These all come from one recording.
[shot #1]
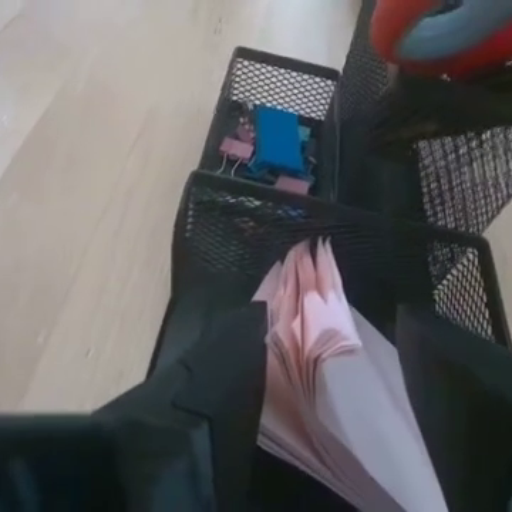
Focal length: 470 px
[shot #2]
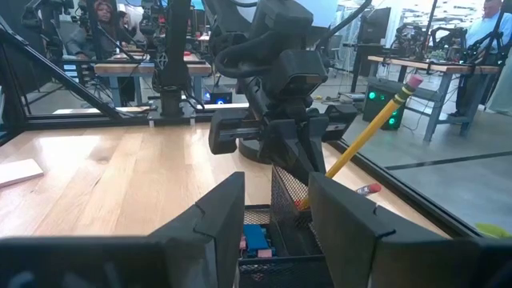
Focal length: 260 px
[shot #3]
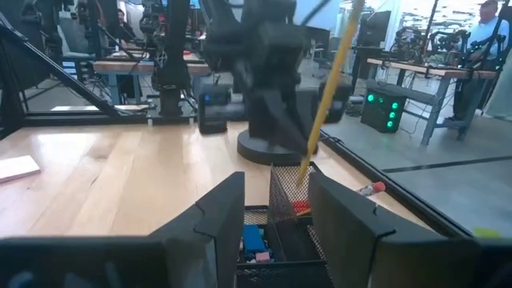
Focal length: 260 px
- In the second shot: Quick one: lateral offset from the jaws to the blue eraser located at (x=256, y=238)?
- left 0.009 m
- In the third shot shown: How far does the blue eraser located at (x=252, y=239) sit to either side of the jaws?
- left 0.013 m
